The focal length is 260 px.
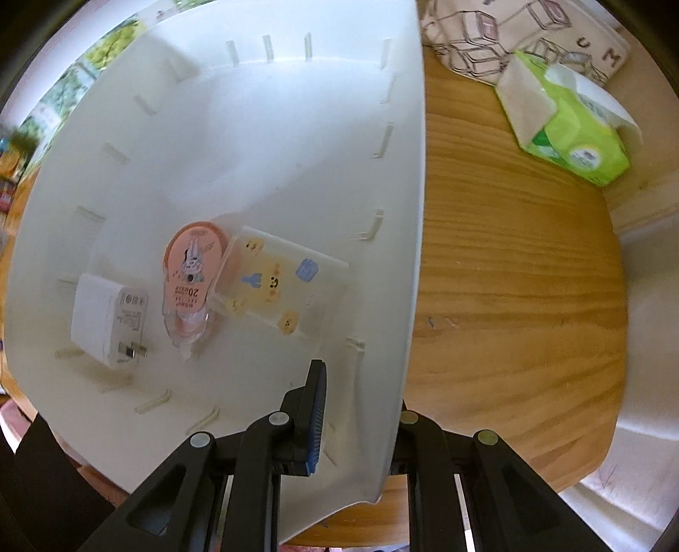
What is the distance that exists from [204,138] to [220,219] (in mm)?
80

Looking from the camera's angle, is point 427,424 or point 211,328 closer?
point 427,424

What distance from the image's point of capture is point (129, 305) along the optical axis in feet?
0.438

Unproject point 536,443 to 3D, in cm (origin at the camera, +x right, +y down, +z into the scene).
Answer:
(14.7, 11.1, 13.5)

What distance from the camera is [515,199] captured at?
153 mm

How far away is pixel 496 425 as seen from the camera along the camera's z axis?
13.6 centimetres

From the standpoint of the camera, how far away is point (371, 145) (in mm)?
148

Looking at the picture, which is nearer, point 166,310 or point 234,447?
point 234,447

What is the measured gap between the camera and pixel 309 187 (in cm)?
14.5

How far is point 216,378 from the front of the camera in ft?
0.425

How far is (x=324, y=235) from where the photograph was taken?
141 mm

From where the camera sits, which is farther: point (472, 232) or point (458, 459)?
point (472, 232)

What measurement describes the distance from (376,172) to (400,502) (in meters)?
0.212

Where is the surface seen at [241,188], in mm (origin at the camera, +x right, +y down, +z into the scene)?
(-65, -69, 145)

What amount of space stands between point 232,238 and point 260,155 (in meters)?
0.060

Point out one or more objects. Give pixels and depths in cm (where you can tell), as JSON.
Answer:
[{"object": "pink correction tape", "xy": [191, 276], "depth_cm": 13.1}, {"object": "green tissue pack", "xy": [569, 123]}, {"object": "clear cartoon case", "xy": [276, 285]}, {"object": "white plug adapter", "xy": [108, 319]}]

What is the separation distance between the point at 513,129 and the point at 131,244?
1.072 ft

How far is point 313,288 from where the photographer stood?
0.135 m
